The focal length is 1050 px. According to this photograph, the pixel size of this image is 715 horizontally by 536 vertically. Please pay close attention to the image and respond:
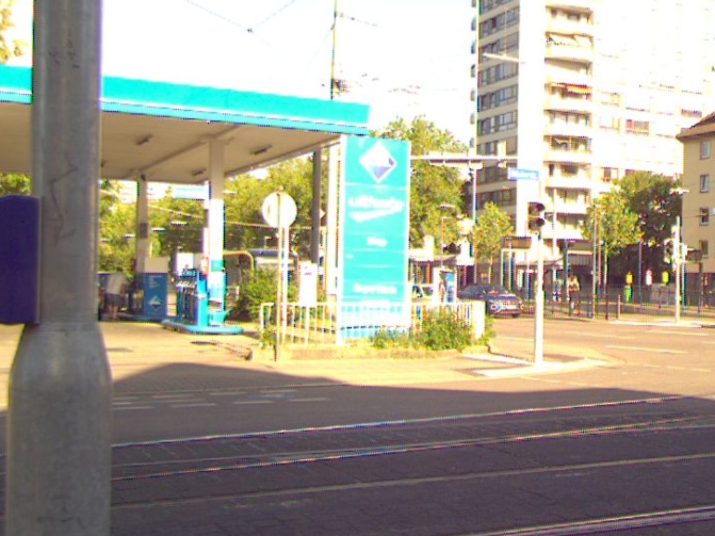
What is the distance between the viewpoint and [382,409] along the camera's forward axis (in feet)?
35.1

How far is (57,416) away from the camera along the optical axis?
1068cm

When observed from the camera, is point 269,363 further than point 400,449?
Yes

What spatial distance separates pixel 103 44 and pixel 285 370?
47.5 ft

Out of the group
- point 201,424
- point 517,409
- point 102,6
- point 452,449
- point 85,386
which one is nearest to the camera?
point 102,6

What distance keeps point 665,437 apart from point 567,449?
3.87 feet

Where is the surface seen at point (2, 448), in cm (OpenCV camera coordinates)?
(-265, 132, 848)

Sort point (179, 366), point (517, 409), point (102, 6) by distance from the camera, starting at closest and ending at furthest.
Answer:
point (102, 6) < point (517, 409) < point (179, 366)

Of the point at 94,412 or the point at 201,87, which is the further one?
the point at 201,87

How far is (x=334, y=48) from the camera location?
32983mm

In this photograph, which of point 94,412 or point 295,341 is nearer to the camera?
point 94,412

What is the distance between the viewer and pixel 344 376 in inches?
618

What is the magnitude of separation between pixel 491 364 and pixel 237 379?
430 cm

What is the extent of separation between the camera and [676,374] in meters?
14.9

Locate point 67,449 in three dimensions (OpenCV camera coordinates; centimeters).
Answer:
(-216, 133, 840)

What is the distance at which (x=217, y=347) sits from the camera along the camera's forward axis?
19.3 metres

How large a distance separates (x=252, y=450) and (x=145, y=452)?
778 mm

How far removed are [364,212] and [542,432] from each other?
11.3 metres

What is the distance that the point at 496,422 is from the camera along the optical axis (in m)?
9.58

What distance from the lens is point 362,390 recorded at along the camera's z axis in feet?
43.1

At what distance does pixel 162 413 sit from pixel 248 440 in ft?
7.47

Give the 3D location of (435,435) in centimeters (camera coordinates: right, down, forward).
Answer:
(67, 136, 884)

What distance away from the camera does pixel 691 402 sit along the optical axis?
36.6ft
